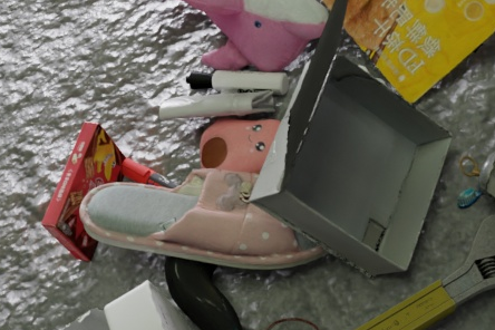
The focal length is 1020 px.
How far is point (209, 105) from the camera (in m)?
1.131
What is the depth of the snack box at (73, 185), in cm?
114.5
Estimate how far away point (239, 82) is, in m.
1.177
